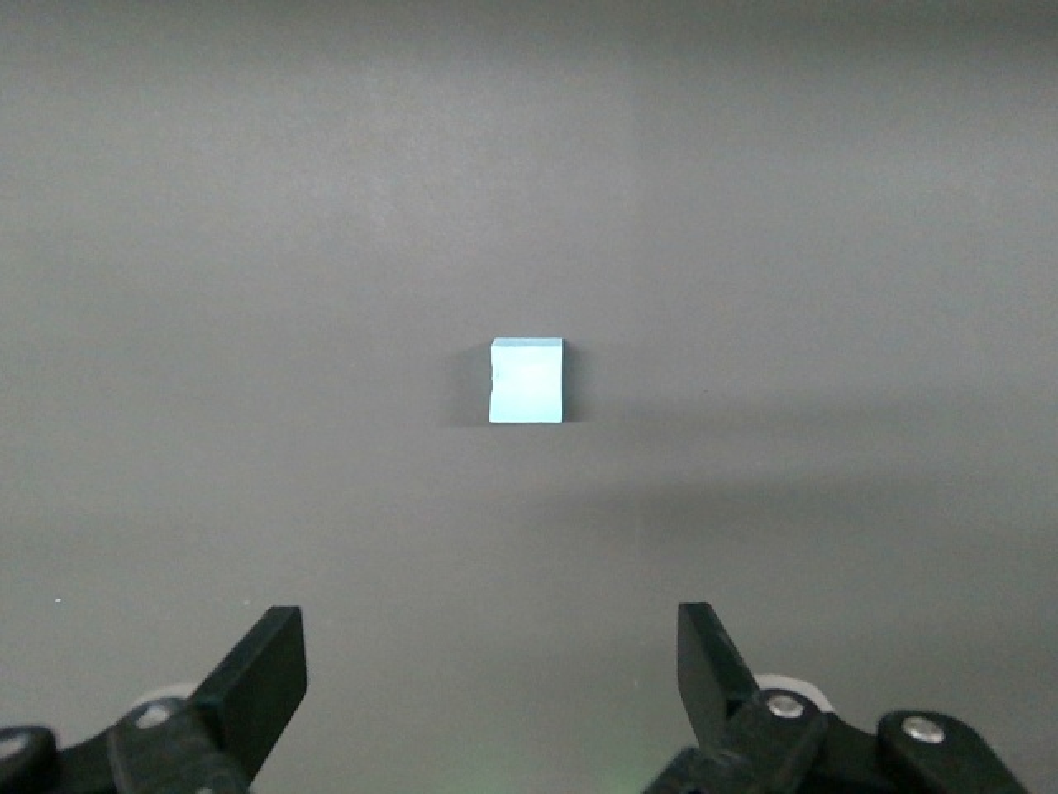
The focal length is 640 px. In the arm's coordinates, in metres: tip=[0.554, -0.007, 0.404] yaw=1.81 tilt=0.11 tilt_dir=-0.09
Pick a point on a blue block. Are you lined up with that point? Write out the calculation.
Blue block: at (526, 364)
Spot straight below the gripper: (535, 401)
Error right in the image ≈ -0.006 m
Error up in the image ≈ 0.028 m
Image right, in the arm's axes = (cos(yaw), sin(yaw)) = (cos(1.81), sin(1.81)) = (-0.237, 0.972)
Image up, in the arm's axes = (-sin(yaw), cos(yaw)) = (-0.972, -0.237)
Move = error right · image right + error up · image up = -0.006 · (-0.237, 0.972) + 0.028 · (-0.972, -0.237) = (-0.026, -0.012) m
Goal = tip + move = (0.554, -0.007) + (-0.026, -0.012) = (0.528, -0.019) m
Length of the move = √((-0.026)² + (-0.012)²) = 0.029 m
Lined up (within 0.02 m)? 0.029 ≥ 0.02, so no
